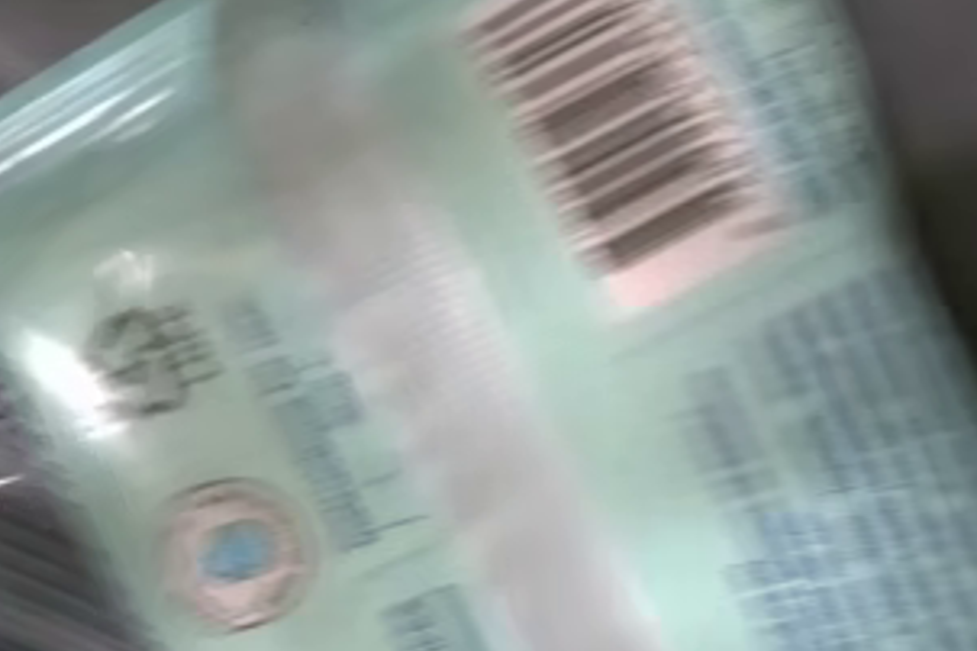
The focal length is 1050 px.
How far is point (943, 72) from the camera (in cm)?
10.2
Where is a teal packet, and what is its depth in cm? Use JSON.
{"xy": [427, 269], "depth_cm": 8.9}
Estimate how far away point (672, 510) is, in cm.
8.8
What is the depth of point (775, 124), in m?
0.09
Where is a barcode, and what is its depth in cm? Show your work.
Pixel: (585, 49)
Edge pixels: (541, 170), (711, 78)
Span in the image = √((711 − 541)² + (170 − 78)²) = 193 px
True span ≈ 1.6 cm
Distance = focal length × true span ÷ span in the image = 1050 × 1.6 ÷ 193 = 8.7 cm
